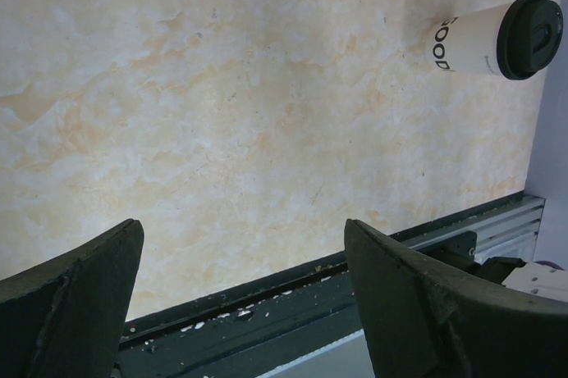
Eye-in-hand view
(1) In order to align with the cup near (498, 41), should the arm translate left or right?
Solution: Right
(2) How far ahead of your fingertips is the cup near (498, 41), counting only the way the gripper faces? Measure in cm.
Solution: 27.6 centimeters
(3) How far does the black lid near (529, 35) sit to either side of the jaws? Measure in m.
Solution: Right by 0.300 meters
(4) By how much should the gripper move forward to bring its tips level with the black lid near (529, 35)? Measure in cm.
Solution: 27.2 centimeters
